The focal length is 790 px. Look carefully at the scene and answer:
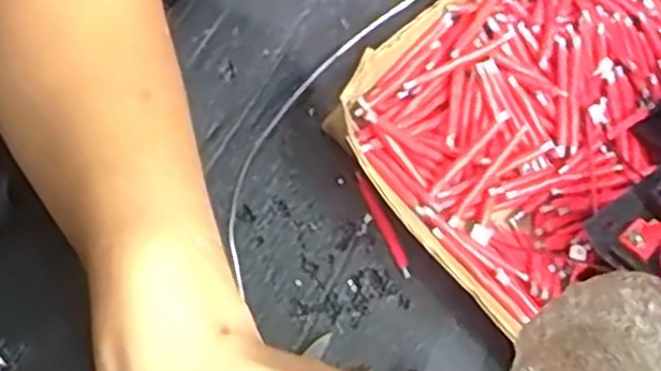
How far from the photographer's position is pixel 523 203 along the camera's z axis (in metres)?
0.39

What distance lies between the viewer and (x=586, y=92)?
395mm

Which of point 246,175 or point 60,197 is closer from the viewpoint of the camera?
point 60,197

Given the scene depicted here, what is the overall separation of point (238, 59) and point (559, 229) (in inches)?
7.21

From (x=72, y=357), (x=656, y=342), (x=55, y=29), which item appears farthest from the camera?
(x=72, y=357)

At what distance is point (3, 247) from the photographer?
35.2 cm

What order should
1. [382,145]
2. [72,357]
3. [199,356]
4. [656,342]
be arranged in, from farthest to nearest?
[382,145] → [72,357] → [199,356] → [656,342]

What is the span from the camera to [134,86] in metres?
0.30

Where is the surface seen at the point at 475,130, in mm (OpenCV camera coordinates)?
(71, -27, 386)

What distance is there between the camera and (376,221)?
380mm

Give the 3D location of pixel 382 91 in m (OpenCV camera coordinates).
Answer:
(0.026, -0.047, 0.393)

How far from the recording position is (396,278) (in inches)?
14.52

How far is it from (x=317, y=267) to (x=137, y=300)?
0.13m

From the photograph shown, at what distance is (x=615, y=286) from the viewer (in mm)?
247

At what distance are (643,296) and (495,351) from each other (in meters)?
0.14

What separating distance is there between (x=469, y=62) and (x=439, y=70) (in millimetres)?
15

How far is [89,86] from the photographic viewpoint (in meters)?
0.28

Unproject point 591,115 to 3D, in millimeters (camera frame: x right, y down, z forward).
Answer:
(126, -34, 384)

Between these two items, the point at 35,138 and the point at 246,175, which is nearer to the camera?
the point at 35,138

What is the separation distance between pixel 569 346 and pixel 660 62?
198 mm

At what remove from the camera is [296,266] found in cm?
36.8

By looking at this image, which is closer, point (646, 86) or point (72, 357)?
point (72, 357)

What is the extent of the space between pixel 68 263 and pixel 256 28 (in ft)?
0.53
